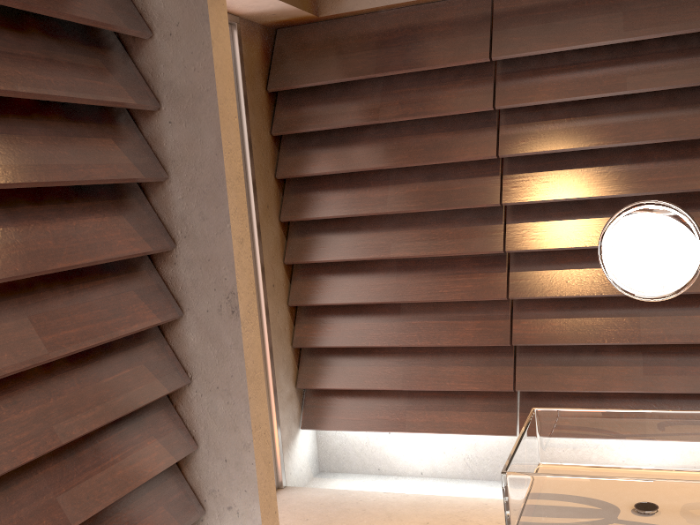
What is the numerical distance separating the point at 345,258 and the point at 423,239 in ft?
1.16

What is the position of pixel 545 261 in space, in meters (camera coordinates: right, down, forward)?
(0.78, 0.00, 3.13)

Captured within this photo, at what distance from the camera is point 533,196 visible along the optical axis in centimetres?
305

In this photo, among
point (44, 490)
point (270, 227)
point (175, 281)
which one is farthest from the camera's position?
point (270, 227)

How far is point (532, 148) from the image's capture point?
3029 mm

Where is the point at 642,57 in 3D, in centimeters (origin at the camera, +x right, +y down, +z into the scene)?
(109, -77, 291)

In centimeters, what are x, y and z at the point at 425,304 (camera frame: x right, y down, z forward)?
(32, 18, 335)

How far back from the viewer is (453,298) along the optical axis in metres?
3.21

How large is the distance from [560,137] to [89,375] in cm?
197

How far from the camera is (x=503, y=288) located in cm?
315

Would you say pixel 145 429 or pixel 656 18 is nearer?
pixel 145 429

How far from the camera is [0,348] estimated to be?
1597 mm

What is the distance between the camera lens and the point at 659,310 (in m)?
2.99

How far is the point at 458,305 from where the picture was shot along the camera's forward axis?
330 centimetres

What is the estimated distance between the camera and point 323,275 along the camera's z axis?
3.48 meters

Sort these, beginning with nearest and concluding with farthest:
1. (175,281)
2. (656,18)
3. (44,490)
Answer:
(44,490), (175,281), (656,18)

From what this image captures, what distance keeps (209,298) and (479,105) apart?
58.5 inches

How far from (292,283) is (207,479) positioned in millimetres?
1417

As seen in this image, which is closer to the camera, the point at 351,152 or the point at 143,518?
the point at 143,518

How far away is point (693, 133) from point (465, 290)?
1041 mm

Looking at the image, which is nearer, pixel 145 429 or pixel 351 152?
pixel 145 429

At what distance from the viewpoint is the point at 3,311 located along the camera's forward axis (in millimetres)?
1659

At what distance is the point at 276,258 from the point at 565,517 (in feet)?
7.78
